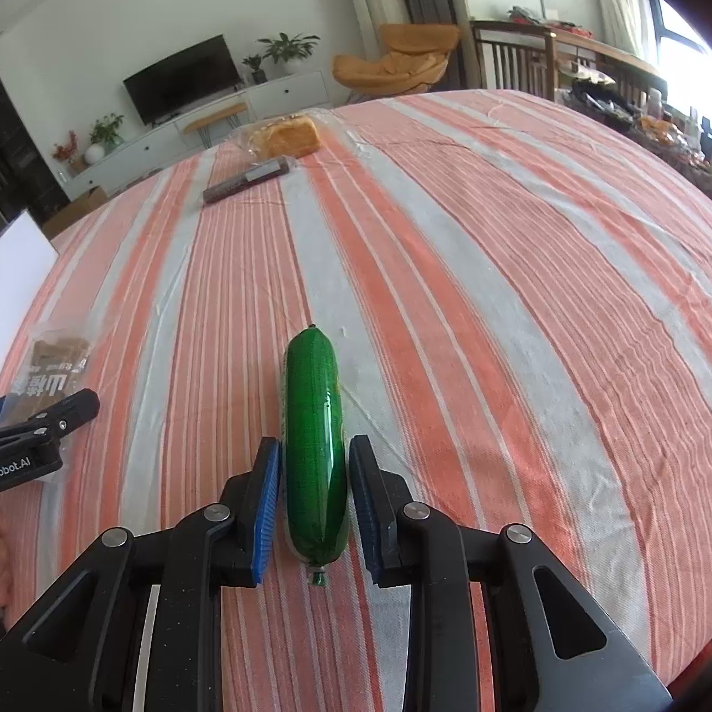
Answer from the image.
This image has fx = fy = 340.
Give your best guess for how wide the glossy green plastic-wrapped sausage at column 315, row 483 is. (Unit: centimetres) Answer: 2.1
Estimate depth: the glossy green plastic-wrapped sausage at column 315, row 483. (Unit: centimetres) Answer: 10.4
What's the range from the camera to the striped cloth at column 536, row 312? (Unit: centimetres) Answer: 14.1
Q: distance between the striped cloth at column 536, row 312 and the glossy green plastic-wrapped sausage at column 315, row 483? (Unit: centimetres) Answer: 13.3
